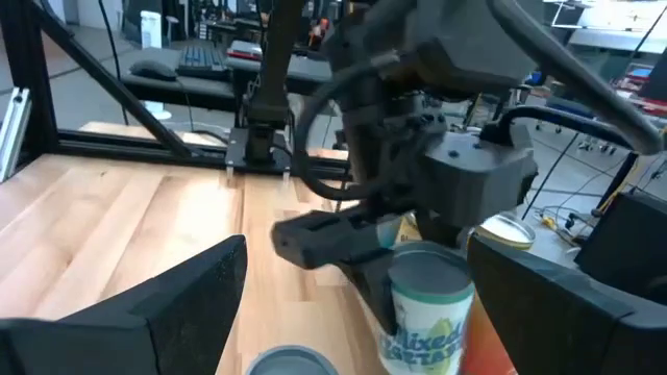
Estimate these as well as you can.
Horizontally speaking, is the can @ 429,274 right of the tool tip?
Yes

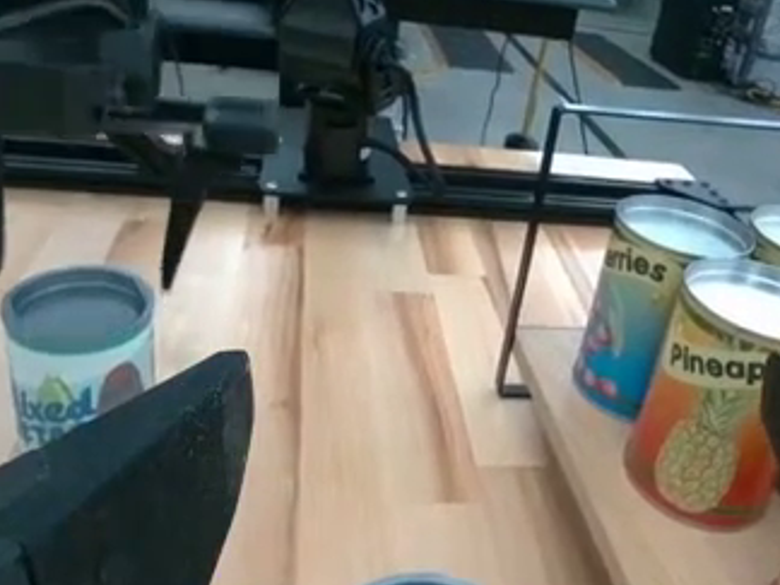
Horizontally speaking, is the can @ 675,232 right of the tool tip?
Yes

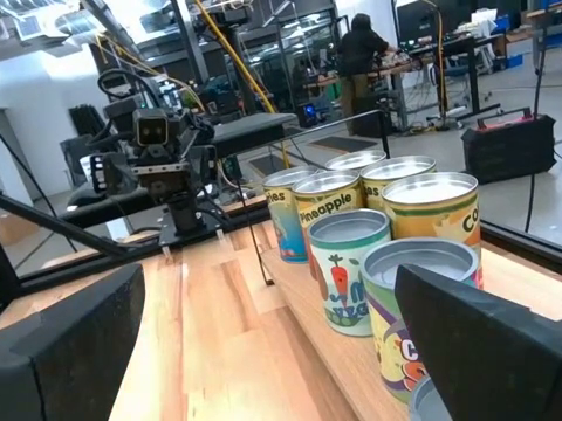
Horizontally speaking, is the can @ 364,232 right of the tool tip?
Yes

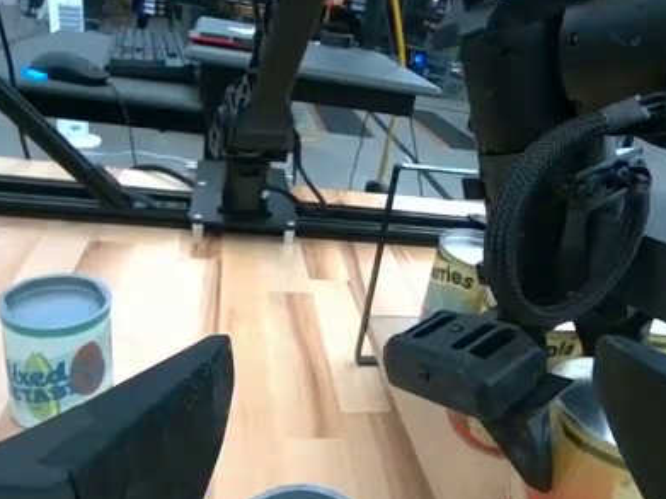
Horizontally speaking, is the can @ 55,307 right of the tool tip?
No

